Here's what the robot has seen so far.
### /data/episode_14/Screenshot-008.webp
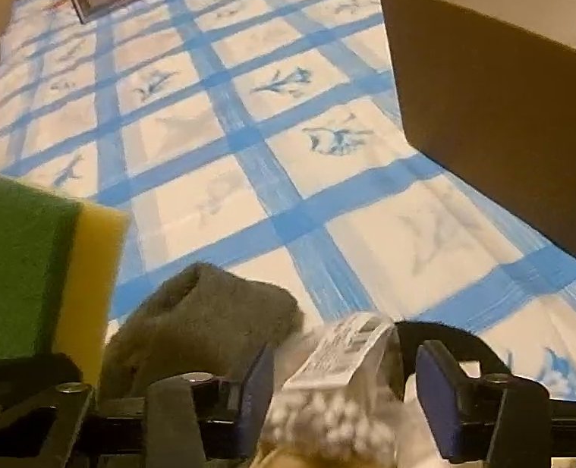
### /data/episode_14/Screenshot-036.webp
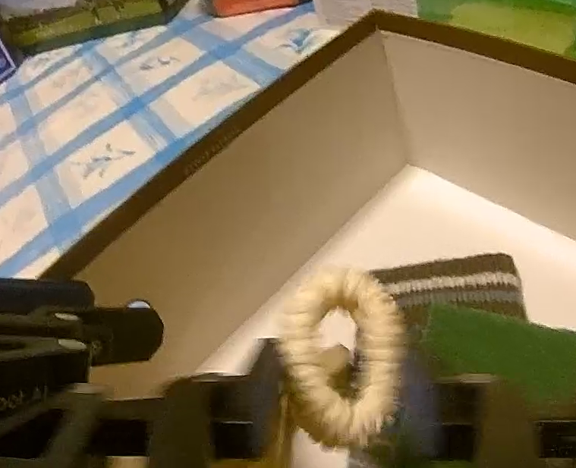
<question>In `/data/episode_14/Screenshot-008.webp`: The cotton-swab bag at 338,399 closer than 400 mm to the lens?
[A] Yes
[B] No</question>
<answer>A</answer>
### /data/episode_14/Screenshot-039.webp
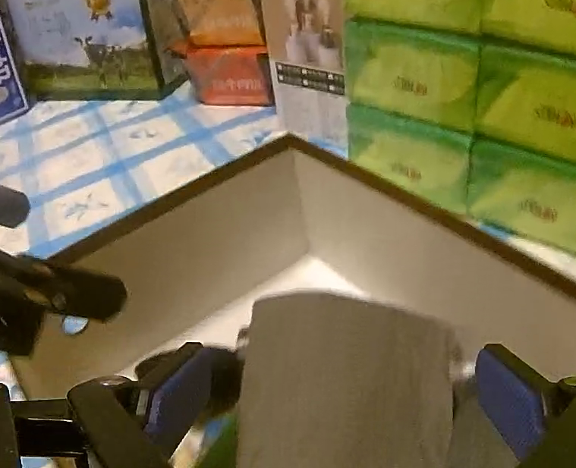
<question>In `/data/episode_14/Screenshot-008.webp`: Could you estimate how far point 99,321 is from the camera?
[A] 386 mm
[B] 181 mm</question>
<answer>B</answer>
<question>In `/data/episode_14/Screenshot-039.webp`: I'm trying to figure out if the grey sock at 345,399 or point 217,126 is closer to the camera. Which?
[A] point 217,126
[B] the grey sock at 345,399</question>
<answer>B</answer>
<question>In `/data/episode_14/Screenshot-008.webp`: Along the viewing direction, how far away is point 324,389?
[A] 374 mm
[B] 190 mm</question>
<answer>B</answer>
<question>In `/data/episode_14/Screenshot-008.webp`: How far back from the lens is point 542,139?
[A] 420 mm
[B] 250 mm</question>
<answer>B</answer>
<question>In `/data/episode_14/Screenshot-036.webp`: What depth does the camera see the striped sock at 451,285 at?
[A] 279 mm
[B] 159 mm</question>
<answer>A</answer>
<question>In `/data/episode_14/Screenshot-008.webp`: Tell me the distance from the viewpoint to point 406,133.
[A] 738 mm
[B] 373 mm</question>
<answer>B</answer>
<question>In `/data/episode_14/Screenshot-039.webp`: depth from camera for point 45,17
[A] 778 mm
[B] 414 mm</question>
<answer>A</answer>
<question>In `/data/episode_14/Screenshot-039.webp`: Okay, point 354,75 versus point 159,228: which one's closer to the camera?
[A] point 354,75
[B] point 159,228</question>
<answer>B</answer>
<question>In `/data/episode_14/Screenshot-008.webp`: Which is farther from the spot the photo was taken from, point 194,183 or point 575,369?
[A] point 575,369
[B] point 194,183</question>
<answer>B</answer>
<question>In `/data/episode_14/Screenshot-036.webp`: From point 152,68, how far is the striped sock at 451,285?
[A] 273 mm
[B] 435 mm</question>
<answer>B</answer>
